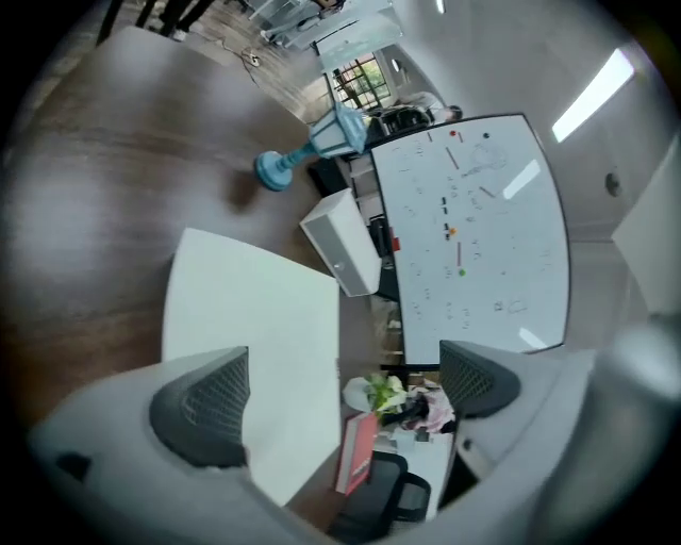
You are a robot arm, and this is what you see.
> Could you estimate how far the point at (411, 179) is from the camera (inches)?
Its depth is about 27.1 inches.
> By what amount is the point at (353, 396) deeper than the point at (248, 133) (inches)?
5.3 inches more distance.
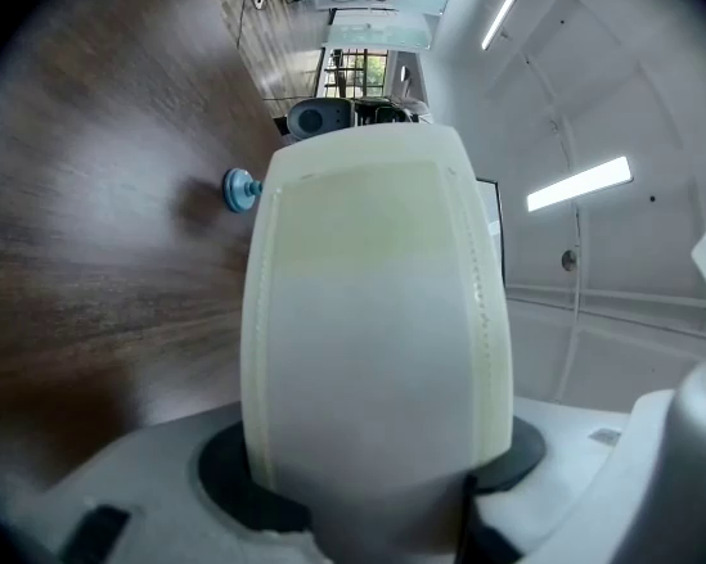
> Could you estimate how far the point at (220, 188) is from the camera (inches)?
Its depth is about 10.8 inches.
